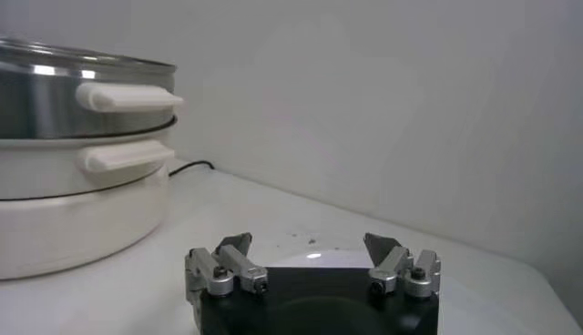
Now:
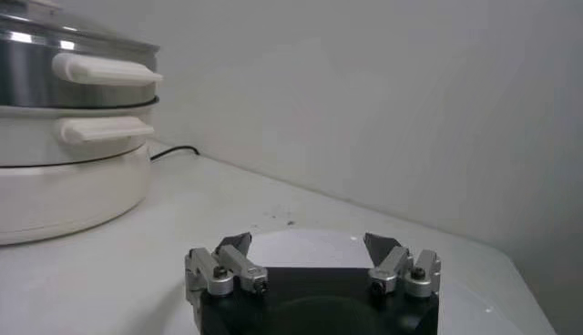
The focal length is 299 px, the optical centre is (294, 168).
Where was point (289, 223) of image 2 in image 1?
[310, 242]
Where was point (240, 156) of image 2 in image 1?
[255, 170]
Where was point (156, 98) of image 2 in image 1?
[174, 118]
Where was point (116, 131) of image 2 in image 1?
[137, 158]
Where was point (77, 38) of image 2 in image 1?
[97, 67]
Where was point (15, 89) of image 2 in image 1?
[39, 122]
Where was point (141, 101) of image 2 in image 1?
[161, 123]
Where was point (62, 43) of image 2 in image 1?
[83, 72]
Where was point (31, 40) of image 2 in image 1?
[53, 72]
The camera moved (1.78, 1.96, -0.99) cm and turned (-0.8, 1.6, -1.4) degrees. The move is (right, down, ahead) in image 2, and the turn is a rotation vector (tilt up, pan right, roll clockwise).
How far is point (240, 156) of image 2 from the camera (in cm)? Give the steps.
In image 1: (255, 170)
Lens distortion: small
Corrected for the turn = (255, 170) rotated by (0.8, -1.6, 1.4) degrees = (246, 165)
Disparity in y = 165 − 156 = 9 px, too small to triangulate
Depth ≈ 65.3 cm
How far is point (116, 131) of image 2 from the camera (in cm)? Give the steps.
In image 1: (137, 158)
Lens distortion: small
Corrected for the turn = (137, 158) rotated by (0.8, -1.6, 1.4) degrees = (126, 150)
Disparity in y = 150 − 131 = 19 px
Pixels from centre = 150 − 168 = -18 px
Depth = (focal length × move down − pixels from centre × move ahead) / disparity = (299 × 1.96 − (-18) × (-0.99)) / 19 = (586.04 − 17.82) / 19 = 568.22 / 19 = 29.9 cm
